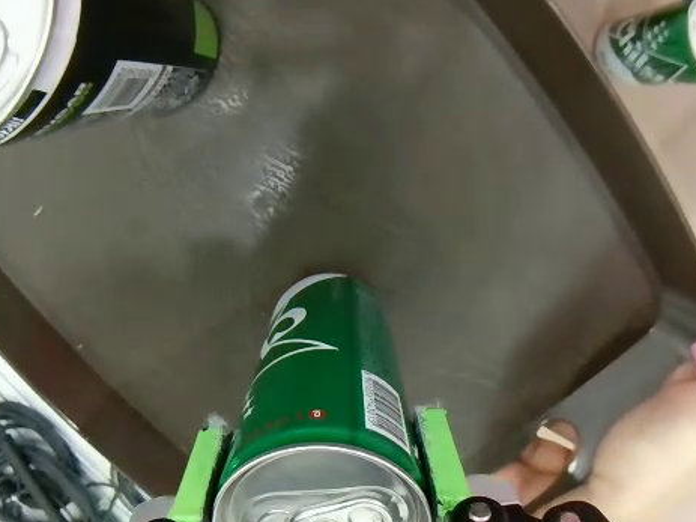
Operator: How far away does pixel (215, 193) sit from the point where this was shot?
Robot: about 23.3cm
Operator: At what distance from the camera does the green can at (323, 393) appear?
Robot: about 12.2cm
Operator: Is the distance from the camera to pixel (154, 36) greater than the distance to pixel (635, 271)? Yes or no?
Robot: no
